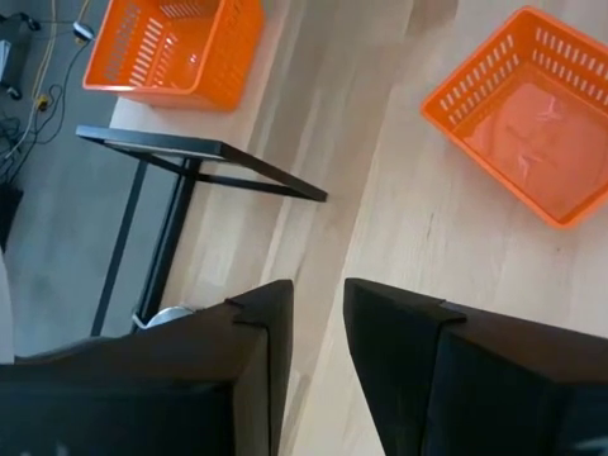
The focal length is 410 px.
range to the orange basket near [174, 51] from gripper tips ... 37 centimetres
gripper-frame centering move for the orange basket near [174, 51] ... 11 centimetres left; 9 centimetres up
